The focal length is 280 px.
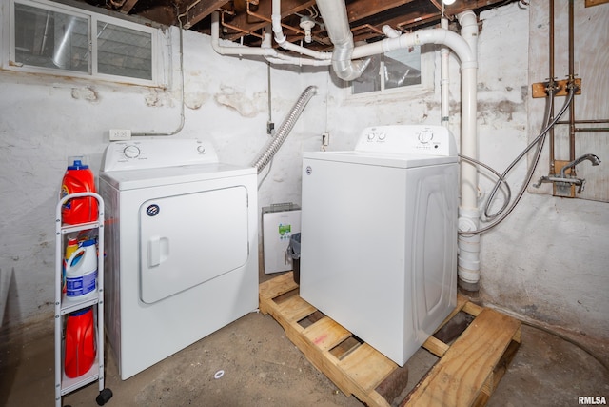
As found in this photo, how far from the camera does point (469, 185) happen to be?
1.77m

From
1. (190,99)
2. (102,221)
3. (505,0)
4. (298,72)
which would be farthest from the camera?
(298,72)

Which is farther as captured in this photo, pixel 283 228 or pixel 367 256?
pixel 283 228

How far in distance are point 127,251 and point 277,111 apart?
181 centimetres

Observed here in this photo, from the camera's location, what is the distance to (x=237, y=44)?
2.37m

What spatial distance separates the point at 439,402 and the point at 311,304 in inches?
32.6

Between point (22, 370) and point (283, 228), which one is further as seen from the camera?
point (283, 228)

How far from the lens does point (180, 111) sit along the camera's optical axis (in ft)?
6.78

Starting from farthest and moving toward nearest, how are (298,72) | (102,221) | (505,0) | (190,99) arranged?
(298,72) → (190,99) → (505,0) → (102,221)

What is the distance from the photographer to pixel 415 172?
4.07 ft

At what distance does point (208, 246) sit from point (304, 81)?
77.1 inches

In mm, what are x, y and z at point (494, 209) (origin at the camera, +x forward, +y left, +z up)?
(1835, -1241, -37)

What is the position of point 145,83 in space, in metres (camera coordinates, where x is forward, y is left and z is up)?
(1.92, 1.09, 0.82)

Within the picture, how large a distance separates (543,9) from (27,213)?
3.12 m

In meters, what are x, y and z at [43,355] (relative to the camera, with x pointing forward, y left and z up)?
(1.51, 1.41, -0.81)

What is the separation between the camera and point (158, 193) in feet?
4.33

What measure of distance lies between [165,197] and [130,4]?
1231mm

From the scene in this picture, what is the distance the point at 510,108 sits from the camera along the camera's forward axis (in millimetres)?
1702

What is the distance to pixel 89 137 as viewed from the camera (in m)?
1.72

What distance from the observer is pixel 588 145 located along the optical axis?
148 centimetres

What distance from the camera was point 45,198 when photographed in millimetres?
1633

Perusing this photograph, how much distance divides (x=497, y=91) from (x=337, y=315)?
168cm
